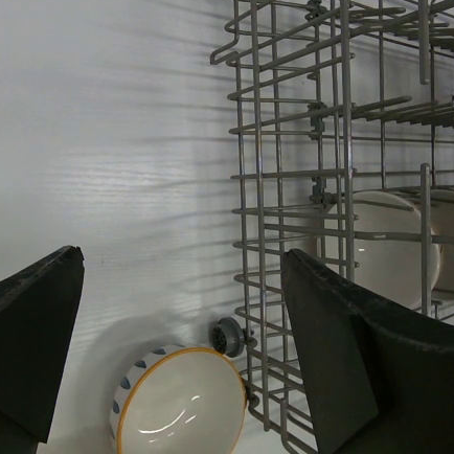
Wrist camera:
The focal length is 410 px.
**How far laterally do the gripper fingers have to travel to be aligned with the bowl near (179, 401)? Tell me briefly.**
About 1.1 cm to the left.

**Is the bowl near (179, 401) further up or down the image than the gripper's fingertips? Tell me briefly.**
The bowl near (179, 401) is further down in the image.

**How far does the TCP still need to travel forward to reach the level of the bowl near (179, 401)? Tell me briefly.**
Around 0.8 cm forward.

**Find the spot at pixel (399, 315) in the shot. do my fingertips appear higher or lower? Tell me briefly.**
In the shot, the fingertips appear higher than the spot at pixel (399, 315).

